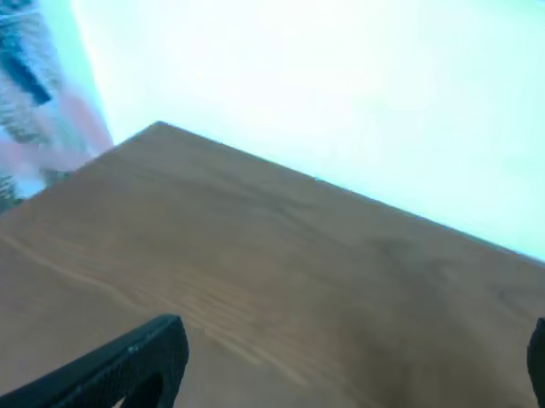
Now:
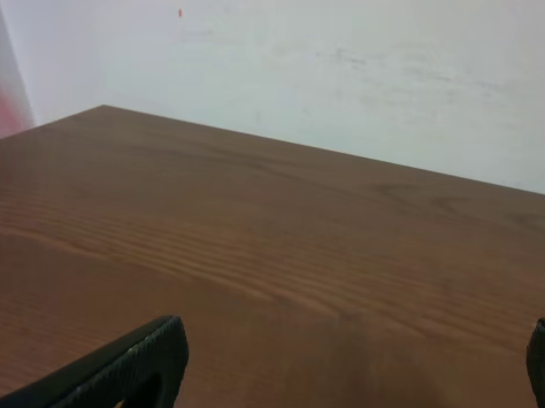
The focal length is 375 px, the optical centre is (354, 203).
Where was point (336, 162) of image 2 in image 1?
[350, 209]
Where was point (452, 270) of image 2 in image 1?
[417, 352]
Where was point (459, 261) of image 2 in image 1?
[427, 342]
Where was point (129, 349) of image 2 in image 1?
on the gripper
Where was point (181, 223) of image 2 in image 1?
[209, 279]
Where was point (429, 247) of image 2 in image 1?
[406, 323]
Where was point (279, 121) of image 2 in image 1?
[308, 155]
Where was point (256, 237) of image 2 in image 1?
[265, 300]
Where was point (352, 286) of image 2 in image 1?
[330, 361]
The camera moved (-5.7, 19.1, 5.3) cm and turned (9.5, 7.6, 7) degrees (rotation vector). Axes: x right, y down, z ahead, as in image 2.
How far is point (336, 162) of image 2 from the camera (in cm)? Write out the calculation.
In image 1: (350, 209)
Lens distortion: small
Corrected for the turn = (350, 209) rotated by (-9.5, -7.6, -7) degrees = (304, 276)
Parallax in y = 276 − 162 = 114 px
Pixels from centre = 276 − 203 = 73 px
Depth = (focal length × move down − pixels from centre × move ahead) ÷ parallax = (375 × 19.1 − 73 × 5.3) ÷ 114 = (7162.5 − 386.9) ÷ 114 = 6775.6 ÷ 114 = 59.4 cm
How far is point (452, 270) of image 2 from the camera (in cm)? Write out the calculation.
In image 1: (417, 352)
Lens distortion: small
Corrected for the turn = (417, 352) rotated by (-9.5, -7.6, -7) degrees = (393, 420)
Parallax in y = 420 − 270 = 150 px
Pixels from centre = 420 − 203 = 217 px
Depth = (focal length × move down − pixels from centre × move ahead) ÷ parallax = (375 × 19.1 − 217 × 5.3) ÷ 150 = (7162.5 − 1150.1) ÷ 150 = 6012.4 ÷ 150 = 40.1 cm
